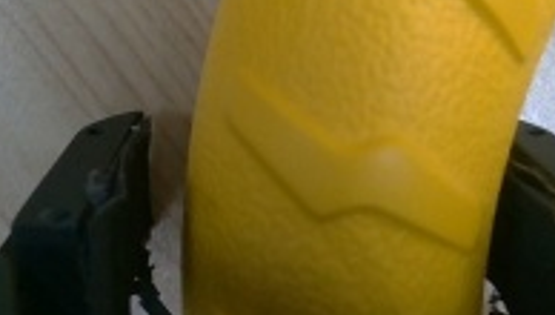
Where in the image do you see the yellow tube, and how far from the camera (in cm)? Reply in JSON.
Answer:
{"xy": [364, 110], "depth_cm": 5.6}

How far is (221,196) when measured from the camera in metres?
0.06

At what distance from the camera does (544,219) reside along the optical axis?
72 millimetres

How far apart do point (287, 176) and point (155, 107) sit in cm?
5.2

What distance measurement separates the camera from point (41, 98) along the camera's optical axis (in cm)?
10.4

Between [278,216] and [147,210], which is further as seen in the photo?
[147,210]

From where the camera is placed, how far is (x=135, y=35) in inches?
4.03

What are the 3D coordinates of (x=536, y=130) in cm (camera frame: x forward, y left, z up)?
(8.7, -3.6, 0.4)

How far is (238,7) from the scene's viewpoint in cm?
6.0

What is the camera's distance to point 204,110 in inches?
2.53

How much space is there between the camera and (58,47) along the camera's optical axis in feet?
0.34

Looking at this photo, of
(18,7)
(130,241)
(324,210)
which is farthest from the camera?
(18,7)

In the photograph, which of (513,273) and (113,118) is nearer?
(513,273)

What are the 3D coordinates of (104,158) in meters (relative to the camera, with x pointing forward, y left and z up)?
(0.078, 0.022, 0.000)

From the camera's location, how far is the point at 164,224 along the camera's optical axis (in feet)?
0.32

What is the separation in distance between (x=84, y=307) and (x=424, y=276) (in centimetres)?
3.5

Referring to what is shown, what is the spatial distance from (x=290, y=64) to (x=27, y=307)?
1.51 inches
